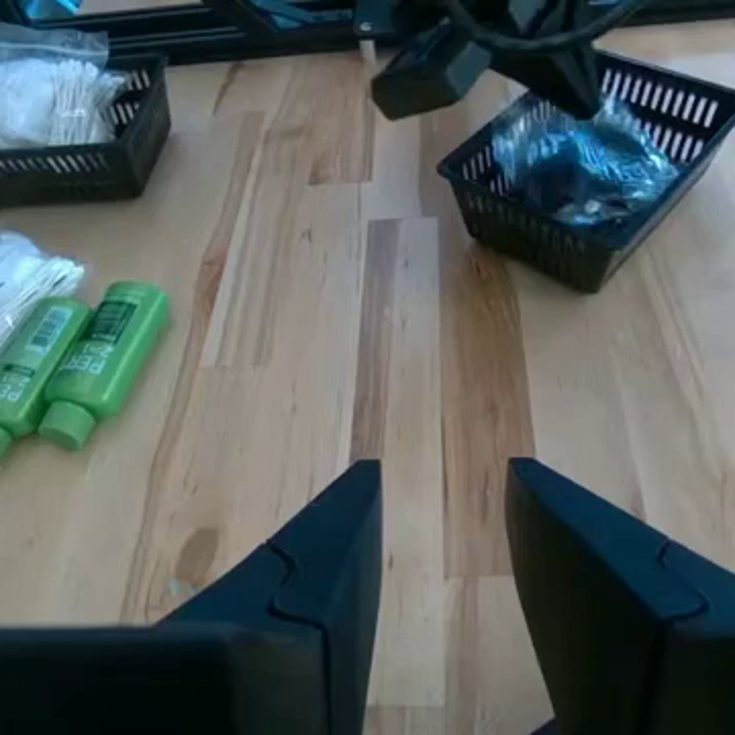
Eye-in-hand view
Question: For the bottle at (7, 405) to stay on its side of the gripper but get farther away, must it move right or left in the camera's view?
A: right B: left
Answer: B

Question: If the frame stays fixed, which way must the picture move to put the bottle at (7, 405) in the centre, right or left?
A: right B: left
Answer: A

